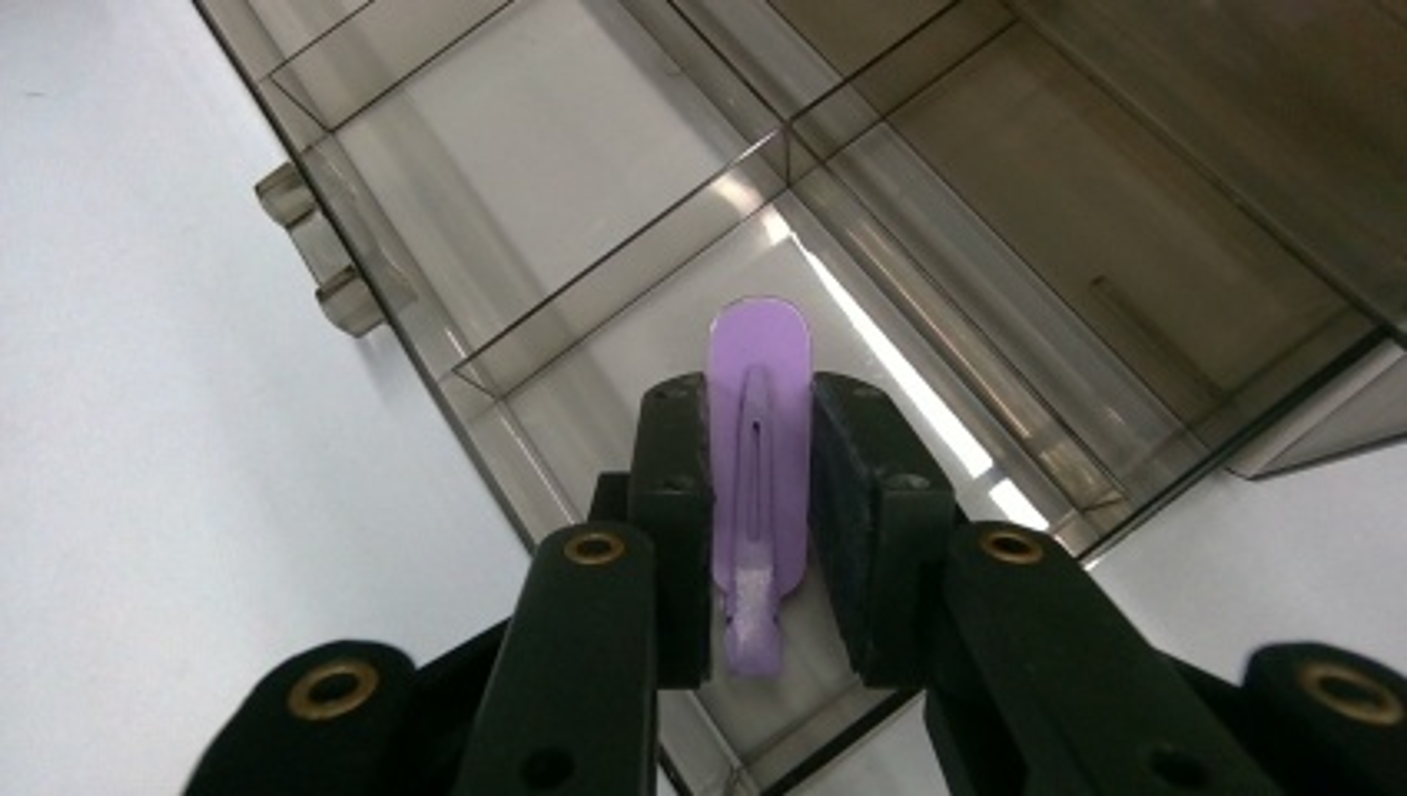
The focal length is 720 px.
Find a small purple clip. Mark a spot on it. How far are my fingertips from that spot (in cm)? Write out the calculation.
Where the fingertips would meet: at (759, 439), depth ≈ 11.2 cm
Small purple clip: at (758, 346), depth ≈ 9.4 cm
Ahead = object depth − fingertip depth = 9.4 − 11.2 = -1.8 cm
Right of the fingertips ≈ -0.2 cm
Down from the fingertips ≈ -1.3 cm
Total distance = √(ahead² + right² + down²) = √((-1.8)² + (-0.2)² + (-1.3)²) = 2.2 cm
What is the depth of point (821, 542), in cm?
9.1
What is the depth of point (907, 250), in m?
0.12
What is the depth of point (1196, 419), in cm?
11.0
